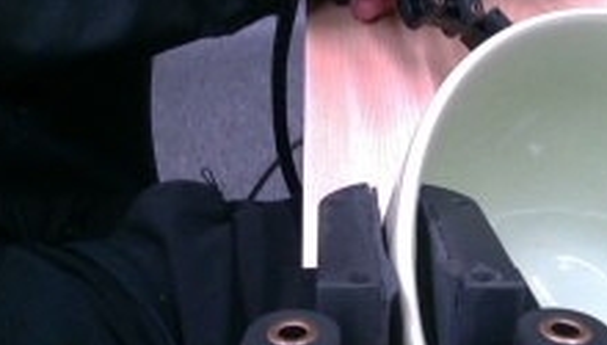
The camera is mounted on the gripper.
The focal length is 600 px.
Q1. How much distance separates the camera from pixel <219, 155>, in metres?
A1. 1.290 m.

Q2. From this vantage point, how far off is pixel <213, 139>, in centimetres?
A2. 132.8 cm.

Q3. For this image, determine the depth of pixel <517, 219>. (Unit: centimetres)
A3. 17.0 cm.

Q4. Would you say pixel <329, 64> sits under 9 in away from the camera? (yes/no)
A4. No.

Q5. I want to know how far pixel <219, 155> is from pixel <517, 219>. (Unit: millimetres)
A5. 1146 mm.

